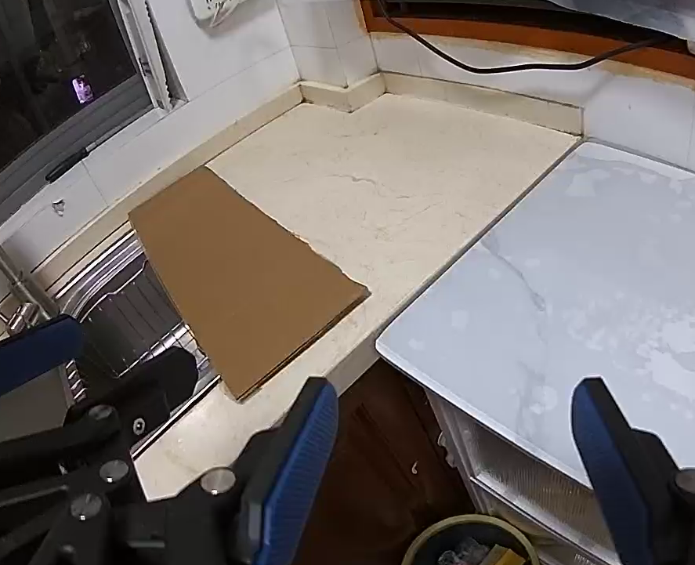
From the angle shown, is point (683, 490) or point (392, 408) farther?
point (392, 408)

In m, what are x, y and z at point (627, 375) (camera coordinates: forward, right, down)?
(0.321, 0.212, 0.076)

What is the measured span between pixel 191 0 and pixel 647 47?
2.207 ft

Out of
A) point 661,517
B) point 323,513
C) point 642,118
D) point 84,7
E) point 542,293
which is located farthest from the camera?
point 84,7

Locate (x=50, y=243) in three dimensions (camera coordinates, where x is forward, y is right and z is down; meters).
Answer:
(0.715, -0.522, -0.058)

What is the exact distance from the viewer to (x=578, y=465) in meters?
0.290

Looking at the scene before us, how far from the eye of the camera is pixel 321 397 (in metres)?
0.115

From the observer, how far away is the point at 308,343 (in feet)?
1.454

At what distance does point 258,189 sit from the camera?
692 mm

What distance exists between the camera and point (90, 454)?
0.346 feet

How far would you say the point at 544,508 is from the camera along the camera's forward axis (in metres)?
0.519

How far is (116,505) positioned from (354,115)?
30.36 inches

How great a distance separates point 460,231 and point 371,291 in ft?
0.377

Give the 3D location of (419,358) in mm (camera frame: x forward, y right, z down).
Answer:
(401, 60, 65)

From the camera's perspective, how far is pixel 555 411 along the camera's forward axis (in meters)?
0.325

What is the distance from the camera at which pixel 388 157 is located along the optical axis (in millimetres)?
644

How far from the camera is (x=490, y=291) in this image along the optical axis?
1.398 feet

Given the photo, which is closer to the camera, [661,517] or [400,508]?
[661,517]

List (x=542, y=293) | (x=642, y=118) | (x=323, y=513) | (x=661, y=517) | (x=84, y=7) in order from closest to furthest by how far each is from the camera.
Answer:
(x=661, y=517) < (x=542, y=293) < (x=642, y=118) < (x=323, y=513) < (x=84, y=7)

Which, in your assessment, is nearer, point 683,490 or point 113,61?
point 683,490

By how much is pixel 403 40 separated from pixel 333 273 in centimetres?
44.1

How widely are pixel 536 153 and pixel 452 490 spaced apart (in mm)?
577

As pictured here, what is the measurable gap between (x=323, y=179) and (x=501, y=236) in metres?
0.281
